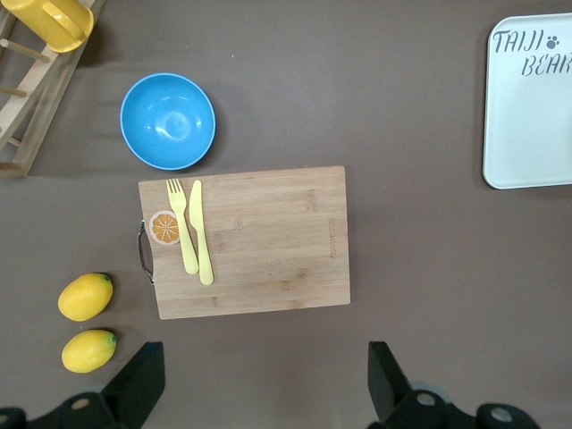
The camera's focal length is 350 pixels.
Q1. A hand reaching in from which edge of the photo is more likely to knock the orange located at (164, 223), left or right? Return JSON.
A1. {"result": "left"}

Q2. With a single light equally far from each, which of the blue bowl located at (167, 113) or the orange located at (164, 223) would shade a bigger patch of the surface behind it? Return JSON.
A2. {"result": "the blue bowl"}

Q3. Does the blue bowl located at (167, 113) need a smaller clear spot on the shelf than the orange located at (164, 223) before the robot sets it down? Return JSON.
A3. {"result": "no"}

